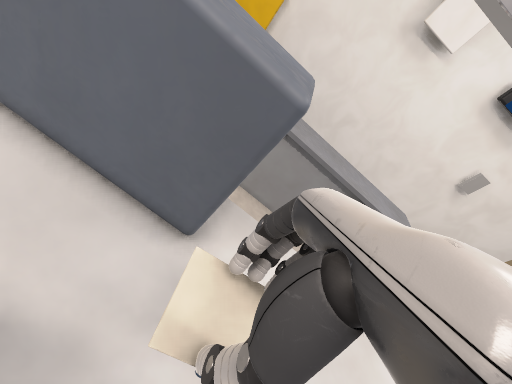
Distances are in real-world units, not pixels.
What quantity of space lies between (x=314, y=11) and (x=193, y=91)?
2629 millimetres

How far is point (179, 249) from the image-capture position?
0.375 m

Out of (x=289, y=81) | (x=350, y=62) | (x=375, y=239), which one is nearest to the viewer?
(x=375, y=239)

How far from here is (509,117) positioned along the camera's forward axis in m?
2.260

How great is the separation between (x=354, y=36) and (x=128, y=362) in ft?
9.330

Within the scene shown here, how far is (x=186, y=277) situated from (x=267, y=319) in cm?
13.5

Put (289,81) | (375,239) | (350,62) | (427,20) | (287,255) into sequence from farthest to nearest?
(350,62)
(427,20)
(287,255)
(289,81)
(375,239)

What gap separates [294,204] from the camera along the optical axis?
16.8 cm

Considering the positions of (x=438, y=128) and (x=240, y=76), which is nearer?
(x=240, y=76)

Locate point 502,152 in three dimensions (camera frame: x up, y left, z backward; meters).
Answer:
(0.425, -2.653, -2.433)

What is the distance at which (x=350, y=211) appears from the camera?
0.113 metres

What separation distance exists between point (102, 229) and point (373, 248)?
354 mm

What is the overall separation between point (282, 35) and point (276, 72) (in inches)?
103.82

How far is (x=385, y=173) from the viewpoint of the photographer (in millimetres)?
2864

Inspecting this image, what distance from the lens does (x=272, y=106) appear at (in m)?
0.238

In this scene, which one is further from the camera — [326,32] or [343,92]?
[343,92]

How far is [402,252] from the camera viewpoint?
7.9 centimetres

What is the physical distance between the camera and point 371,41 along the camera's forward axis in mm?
2213

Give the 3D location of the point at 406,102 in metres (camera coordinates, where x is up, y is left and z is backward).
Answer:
(0.953, -1.603, -2.408)

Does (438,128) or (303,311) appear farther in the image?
(438,128)

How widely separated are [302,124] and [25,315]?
204.2cm

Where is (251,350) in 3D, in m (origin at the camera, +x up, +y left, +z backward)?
(-0.079, 0.002, -0.112)

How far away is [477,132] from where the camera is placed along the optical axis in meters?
2.393
